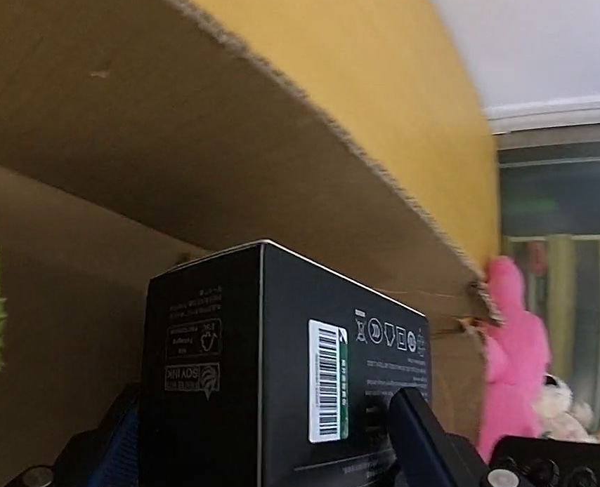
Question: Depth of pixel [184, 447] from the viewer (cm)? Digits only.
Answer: 9.0

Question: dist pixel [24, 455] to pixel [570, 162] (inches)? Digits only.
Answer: 34.4

